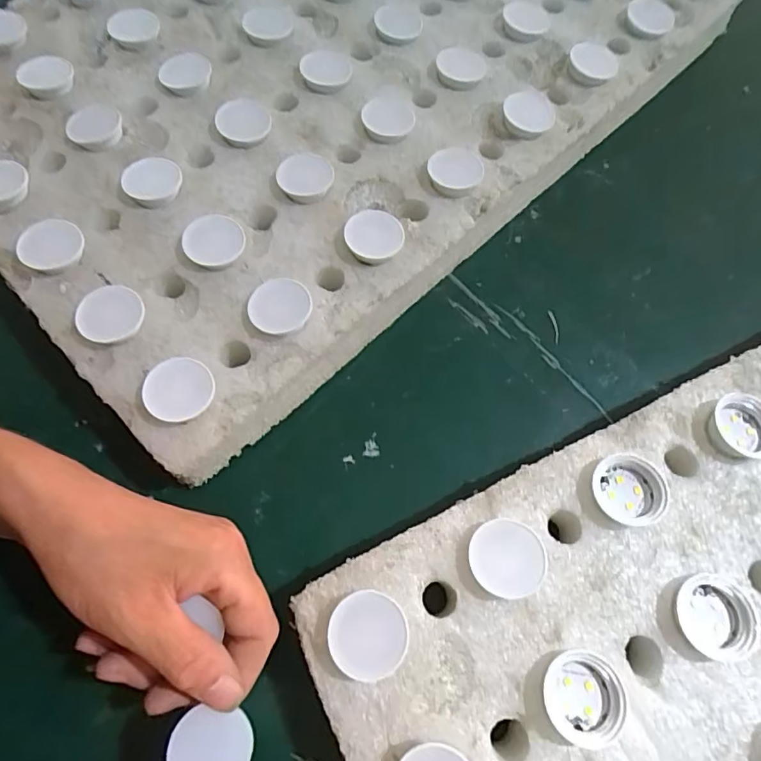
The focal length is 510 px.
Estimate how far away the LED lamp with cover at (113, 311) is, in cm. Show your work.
Edges: (74, 314), (145, 314)
Real span ~ 3.9 cm
Span in the image = 145 - 74 = 71 px
Distance from the camera = focal length * real span / span in the image = 510 * 3.9 / 71 = 28.0 cm
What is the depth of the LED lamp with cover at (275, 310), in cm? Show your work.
Edges: (246, 307), (312, 307)
Real span ~ 3.7 cm
Span in the image = 312 - 246 = 66 px
Distance from the camera = focal length * real span / span in the image = 510 * 3.7 / 66 = 28.6 cm
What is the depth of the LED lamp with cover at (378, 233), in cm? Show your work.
Edges: (343, 237), (405, 237)
Real span ~ 3.7 cm
Span in the image = 405 - 343 = 62 px
Distance from the camera = focal length * real span / span in the image = 510 * 3.7 / 62 = 30.4 cm
